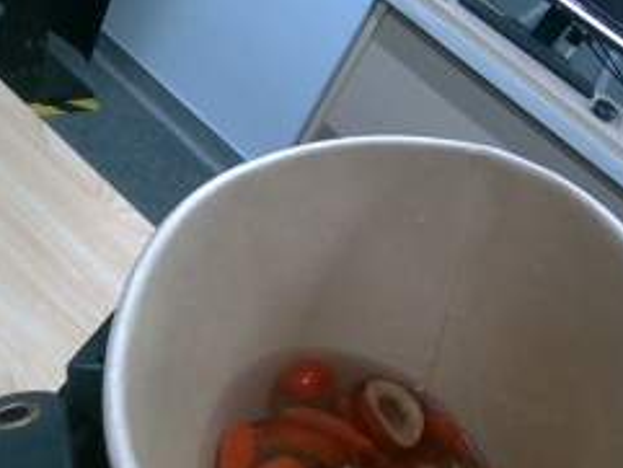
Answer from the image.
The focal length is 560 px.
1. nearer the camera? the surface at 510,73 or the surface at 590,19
surface at 510,73
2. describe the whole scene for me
A large pale paper cup fills much of the frame, with red-orange pieces sitting in liquid at the bottom, one of them a ring with a pale center. A light wood surface is on the left, and a desk with a keyboard and some cables is at the upper right. Dark carpet and a strip of yellow-and-black tape show at the upper left.
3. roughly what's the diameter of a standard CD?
About 12 cm
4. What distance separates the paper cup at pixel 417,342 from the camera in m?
0.12
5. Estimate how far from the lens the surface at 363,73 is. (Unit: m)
1.46
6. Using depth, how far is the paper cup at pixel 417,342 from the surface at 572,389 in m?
0.04
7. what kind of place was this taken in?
It looks like an indoor office or lab workspace with desks and a dark carpeted floor.
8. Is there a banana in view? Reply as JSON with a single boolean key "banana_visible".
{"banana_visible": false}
